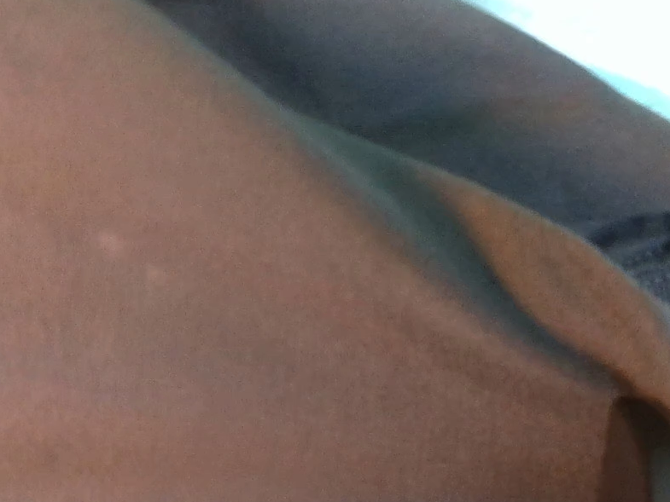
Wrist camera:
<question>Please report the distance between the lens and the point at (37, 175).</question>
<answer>Close to 159 mm.</answer>
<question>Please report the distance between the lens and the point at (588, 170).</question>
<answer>Close to 153 mm.</answer>
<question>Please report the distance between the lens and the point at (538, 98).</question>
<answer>Close to 155 mm.</answer>
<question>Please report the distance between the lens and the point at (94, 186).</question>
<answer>Close to 158 mm.</answer>
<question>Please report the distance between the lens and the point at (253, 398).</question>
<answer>Close to 158 mm.</answer>
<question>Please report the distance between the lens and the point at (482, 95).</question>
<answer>Close to 157 mm.</answer>
